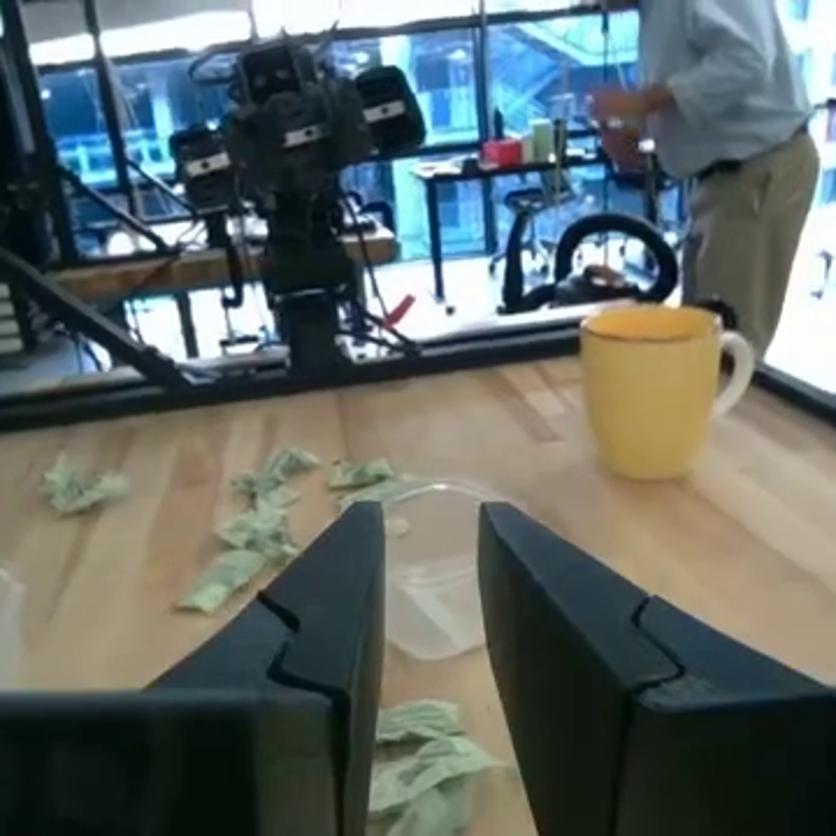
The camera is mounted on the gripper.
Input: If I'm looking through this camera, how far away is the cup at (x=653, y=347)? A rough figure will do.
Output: 45 centimeters.
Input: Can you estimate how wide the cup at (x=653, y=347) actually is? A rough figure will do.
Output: 11 centimeters.
